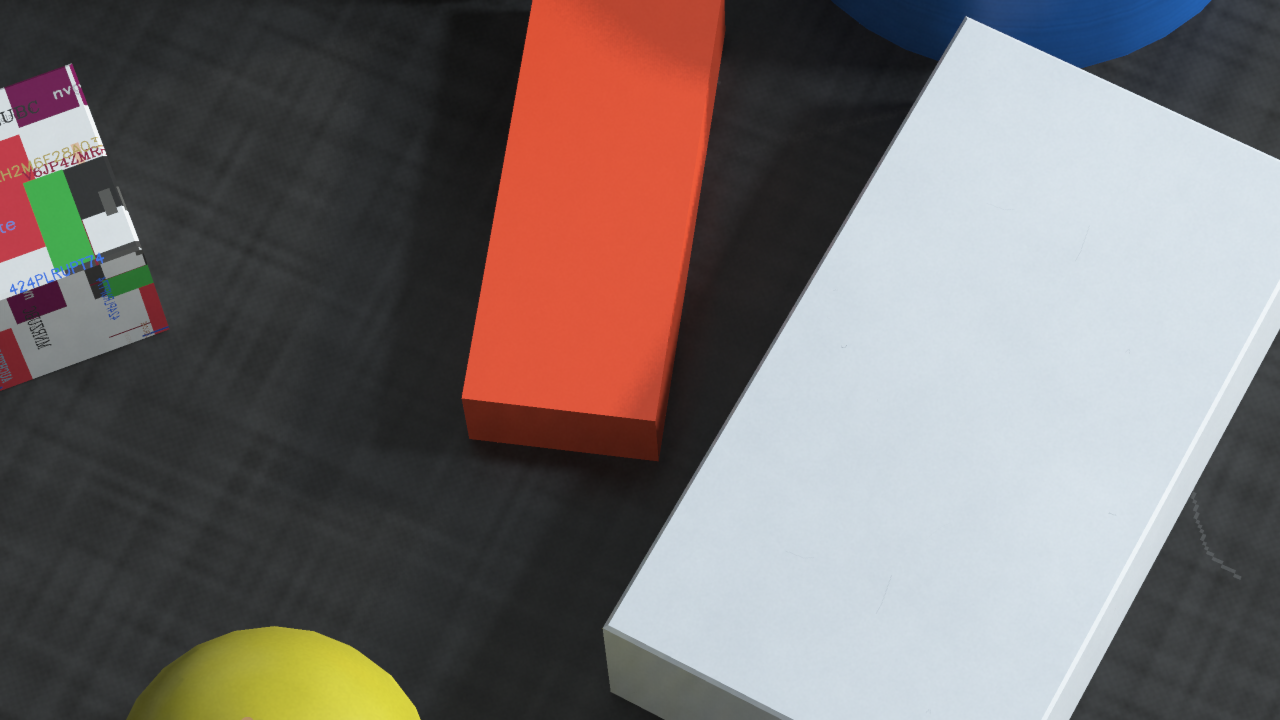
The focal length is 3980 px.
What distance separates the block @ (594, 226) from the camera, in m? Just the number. 0.817
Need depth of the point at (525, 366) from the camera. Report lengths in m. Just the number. 0.804
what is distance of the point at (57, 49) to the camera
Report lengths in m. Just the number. 0.862
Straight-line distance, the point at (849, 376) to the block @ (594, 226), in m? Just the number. 0.069
